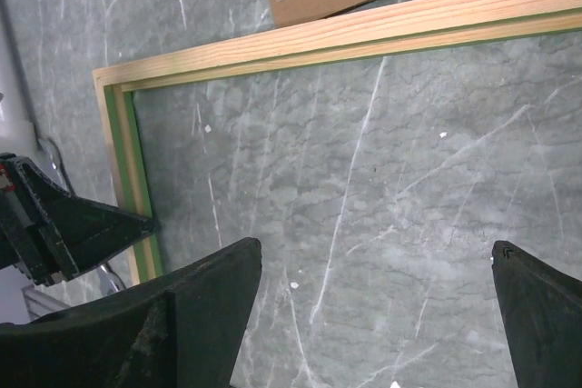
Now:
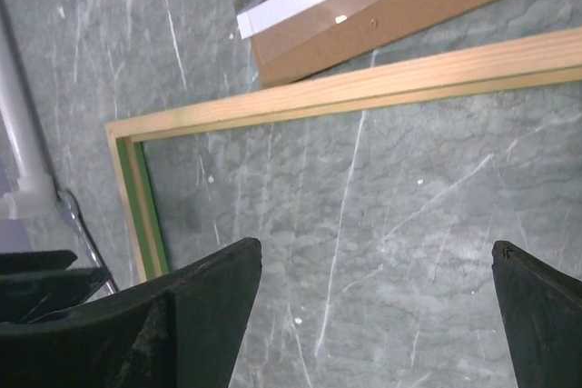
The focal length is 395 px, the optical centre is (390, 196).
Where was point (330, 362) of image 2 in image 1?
[326, 330]
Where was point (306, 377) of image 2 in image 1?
[299, 345]
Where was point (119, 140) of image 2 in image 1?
[107, 88]
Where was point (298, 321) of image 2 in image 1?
[294, 285]
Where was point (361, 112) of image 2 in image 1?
[382, 56]
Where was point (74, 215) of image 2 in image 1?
[56, 166]
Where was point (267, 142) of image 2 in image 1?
[273, 88]
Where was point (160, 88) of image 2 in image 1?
[156, 26]
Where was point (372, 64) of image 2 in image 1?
[399, 0]
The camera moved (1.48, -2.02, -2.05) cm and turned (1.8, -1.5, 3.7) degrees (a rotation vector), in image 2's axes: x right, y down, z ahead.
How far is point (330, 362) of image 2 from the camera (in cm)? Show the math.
Same point in image 1: (326, 330)
Lens distortion: small
Corrected for the turn = (326, 330) rotated by (-1.8, 1.5, -3.7) degrees = (345, 347)
Disparity in x = 345 − 330 = 15 px
Pixels from centre = 345 − 390 = -45 px
Depth = (focal length × move right − pixels from centre × move ahead) / disparity = (395 × 1.48 − (-45) × (-2.05)) / 15 = (584.6 − 92.25) / 15 = 492.35 / 15 = 32.8 cm
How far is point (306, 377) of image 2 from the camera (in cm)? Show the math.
Same point in image 1: (299, 345)
Lens distortion: small
Corrected for the turn = (299, 345) rotated by (-1.8, 1.5, -3.7) degrees = (319, 364)
Disparity in x = 319 − 306 = 13 px
Pixels from centre = 319 − 390 = -71 px
Depth = (focal length × move right − pixels from centre × move ahead) / disparity = (395 × 1.48 − (-71) × (-2.05)) / 13 = (584.6 − 145.55) / 13 = 439.05 / 13 = 33.8 cm
